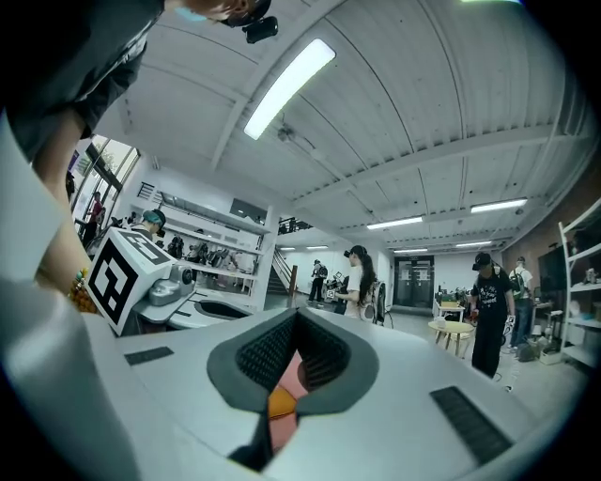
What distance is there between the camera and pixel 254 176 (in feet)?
9.076

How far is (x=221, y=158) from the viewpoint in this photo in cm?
231.1

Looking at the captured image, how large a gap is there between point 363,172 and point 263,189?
6.864 feet

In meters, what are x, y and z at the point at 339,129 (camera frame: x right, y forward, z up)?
(0.507, 1.513, 1.396)

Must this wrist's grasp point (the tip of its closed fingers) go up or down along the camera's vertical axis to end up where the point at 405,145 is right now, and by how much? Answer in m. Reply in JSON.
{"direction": "up", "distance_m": 1.305}

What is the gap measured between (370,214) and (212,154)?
3.786m

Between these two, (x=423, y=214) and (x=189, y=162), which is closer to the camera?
(x=189, y=162)

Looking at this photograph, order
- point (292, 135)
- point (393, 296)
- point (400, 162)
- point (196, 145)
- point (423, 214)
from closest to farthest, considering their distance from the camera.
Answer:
point (292, 135) → point (400, 162) → point (196, 145) → point (423, 214) → point (393, 296)

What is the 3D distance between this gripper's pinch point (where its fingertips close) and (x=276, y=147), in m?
2.411

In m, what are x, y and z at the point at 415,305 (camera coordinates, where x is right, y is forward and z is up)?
(4.595, 4.392, -2.672)

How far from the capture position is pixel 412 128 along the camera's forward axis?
1172mm

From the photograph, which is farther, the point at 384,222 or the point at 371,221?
the point at 371,221

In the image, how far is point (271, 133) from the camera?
1745mm

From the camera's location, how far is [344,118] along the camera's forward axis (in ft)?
4.458

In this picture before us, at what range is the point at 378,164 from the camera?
1.900 m

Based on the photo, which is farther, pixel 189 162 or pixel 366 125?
pixel 189 162

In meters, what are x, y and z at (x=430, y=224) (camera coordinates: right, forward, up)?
(3.602, 3.080, 0.372)

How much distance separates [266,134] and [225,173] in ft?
4.285

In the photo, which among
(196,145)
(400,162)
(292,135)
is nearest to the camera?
(292,135)

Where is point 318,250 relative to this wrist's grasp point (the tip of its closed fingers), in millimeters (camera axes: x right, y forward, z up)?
(740, 5278, -402)

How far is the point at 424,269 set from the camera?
452.6 cm

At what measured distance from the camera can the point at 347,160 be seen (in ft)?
6.502

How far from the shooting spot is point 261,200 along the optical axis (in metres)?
3.085

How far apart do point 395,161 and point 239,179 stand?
9.373 ft

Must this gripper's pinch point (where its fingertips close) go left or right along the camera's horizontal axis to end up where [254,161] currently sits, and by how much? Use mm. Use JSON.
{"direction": "left", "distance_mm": 824}

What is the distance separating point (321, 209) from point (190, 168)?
3.175 m

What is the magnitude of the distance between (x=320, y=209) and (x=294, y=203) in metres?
0.753
